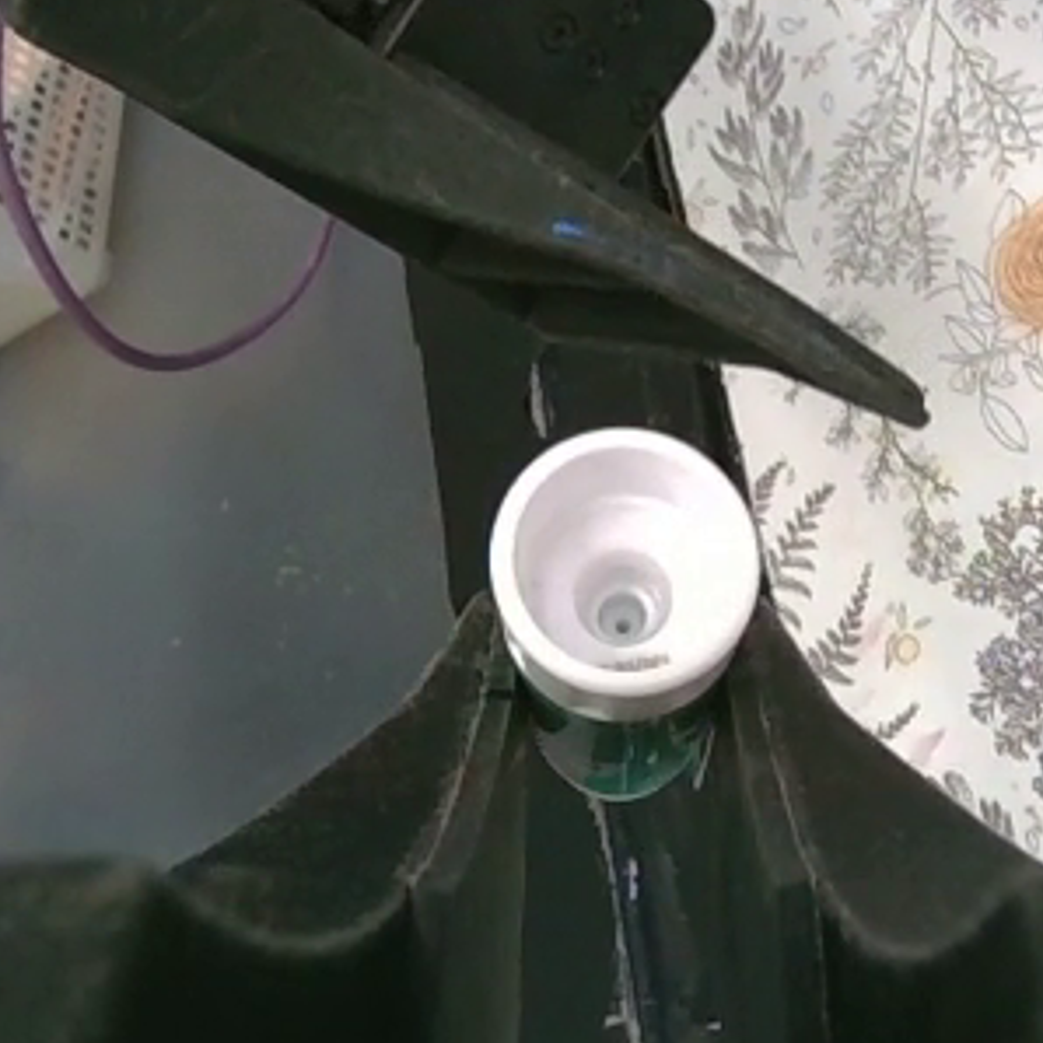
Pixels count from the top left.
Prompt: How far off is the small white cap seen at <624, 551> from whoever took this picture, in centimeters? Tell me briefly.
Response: Its depth is about 10.3cm.

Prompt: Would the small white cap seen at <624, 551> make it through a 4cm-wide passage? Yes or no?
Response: yes

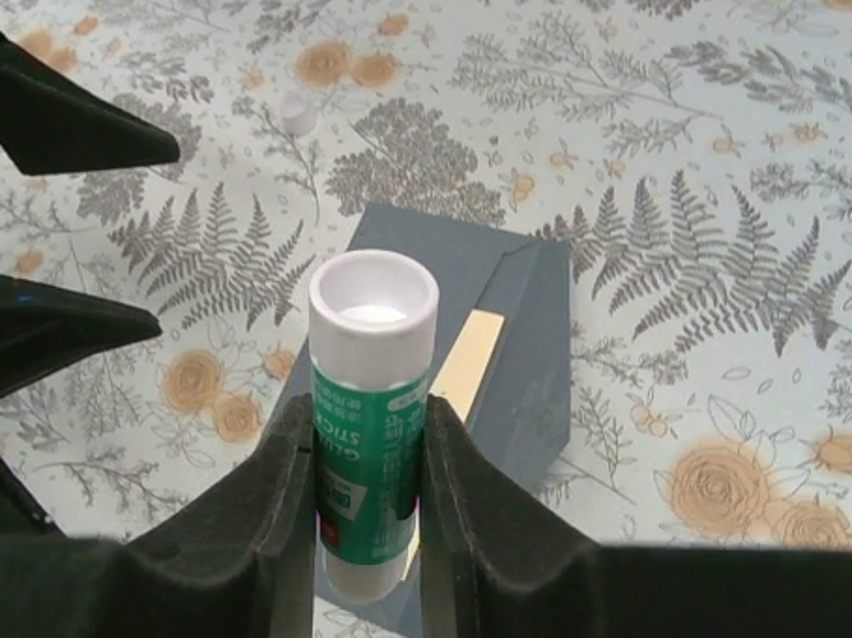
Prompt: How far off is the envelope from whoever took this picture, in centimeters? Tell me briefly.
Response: Its depth is about 41.0cm.

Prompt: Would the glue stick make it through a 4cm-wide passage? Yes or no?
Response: yes

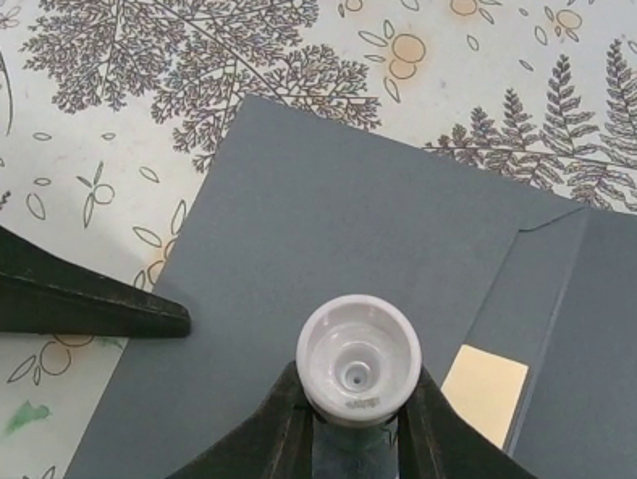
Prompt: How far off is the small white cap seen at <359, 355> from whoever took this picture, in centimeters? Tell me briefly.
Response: Its depth is about 10.2cm.

